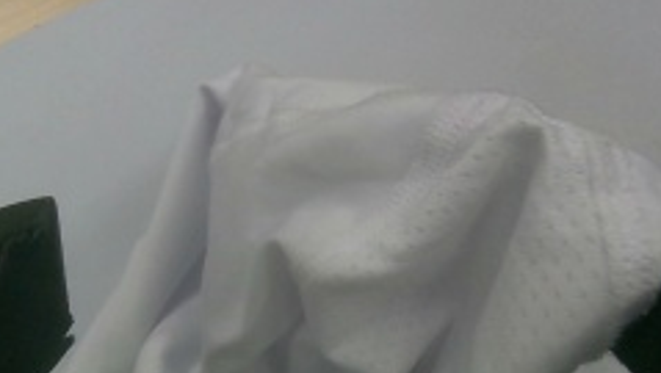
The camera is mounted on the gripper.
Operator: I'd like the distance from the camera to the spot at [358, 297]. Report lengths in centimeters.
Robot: approximately 8.9cm
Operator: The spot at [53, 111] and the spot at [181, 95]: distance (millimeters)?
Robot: approximately 62mm
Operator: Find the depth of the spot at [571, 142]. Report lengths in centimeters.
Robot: approximately 8.0cm
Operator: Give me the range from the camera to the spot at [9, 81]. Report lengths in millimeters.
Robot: approximately 288mm
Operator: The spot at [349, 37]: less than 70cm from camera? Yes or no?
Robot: yes
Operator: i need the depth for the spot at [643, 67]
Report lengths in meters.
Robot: approximately 0.309m
